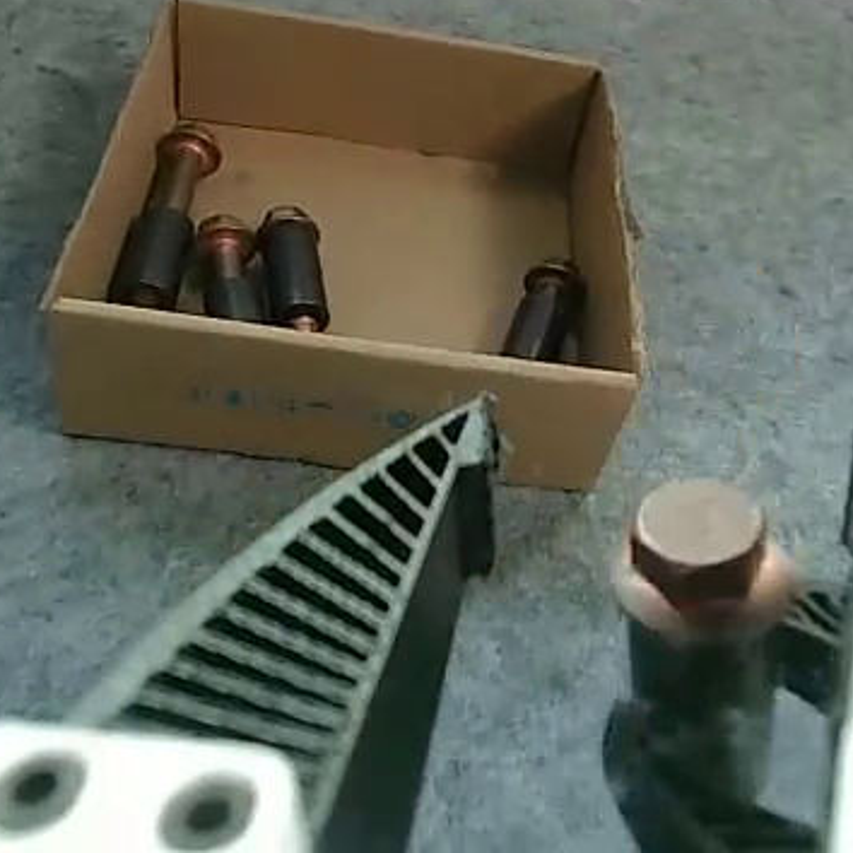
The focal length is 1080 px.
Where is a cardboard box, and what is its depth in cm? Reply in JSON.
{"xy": [446, 160], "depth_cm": 41.4}
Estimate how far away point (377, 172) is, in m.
0.40
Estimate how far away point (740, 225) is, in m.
0.42
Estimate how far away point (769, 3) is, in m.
0.56
